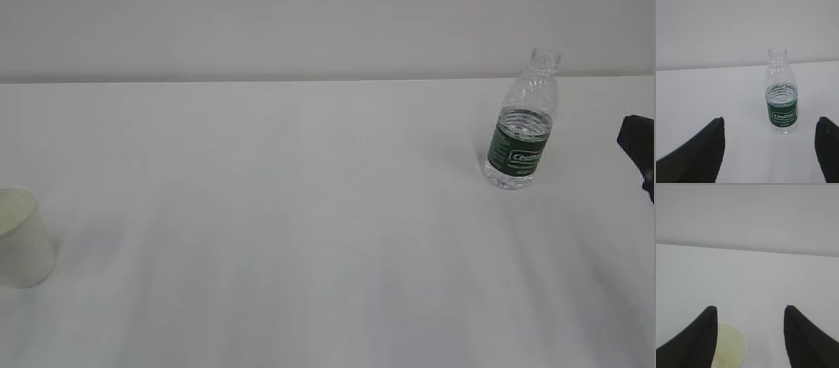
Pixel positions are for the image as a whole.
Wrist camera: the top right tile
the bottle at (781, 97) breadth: 0.059 m.
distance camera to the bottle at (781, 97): 0.328 m.
